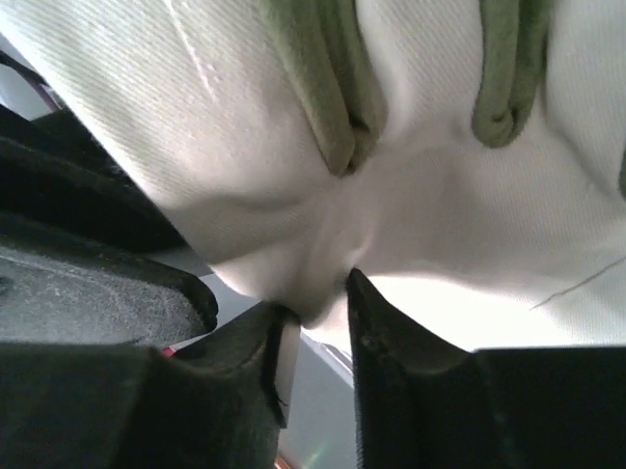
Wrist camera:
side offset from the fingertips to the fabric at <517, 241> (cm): right by 7.0
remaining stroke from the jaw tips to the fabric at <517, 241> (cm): 1.0
